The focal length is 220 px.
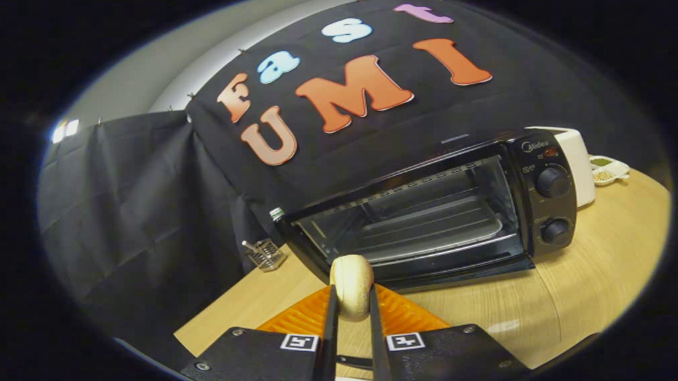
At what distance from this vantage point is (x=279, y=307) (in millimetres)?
424

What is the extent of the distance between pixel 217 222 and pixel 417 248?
4.377 feet

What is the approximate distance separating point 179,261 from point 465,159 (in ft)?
4.409

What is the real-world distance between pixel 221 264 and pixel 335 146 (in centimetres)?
106.1

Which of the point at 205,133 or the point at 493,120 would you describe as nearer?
the point at 493,120

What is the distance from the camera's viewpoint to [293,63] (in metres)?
0.816

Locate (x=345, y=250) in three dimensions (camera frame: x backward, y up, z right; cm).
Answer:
(-35.7, -11.7, 1.1)

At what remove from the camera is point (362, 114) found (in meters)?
0.813

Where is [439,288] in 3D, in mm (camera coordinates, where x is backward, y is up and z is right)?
(-247, -151, 137)

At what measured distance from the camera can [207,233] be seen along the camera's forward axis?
1157 mm

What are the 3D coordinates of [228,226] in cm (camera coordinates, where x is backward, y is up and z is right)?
(-128.9, -25.4, -73.3)

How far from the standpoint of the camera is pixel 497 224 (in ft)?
0.637

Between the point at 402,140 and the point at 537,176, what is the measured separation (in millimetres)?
704

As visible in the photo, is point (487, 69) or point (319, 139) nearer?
point (487, 69)

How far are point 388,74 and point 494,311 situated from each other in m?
0.836

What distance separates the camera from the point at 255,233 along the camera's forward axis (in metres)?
1.400

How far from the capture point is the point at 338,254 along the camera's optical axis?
0.351 metres

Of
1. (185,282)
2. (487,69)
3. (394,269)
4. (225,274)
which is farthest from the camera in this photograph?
(225,274)

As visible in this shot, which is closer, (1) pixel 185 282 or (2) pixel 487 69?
(2) pixel 487 69

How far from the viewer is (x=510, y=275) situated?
7.19 inches

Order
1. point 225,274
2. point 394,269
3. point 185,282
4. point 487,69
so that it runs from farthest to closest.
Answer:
point 225,274 > point 185,282 > point 487,69 > point 394,269

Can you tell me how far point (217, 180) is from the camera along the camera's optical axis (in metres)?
1.320

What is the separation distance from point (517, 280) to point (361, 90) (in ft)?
2.717
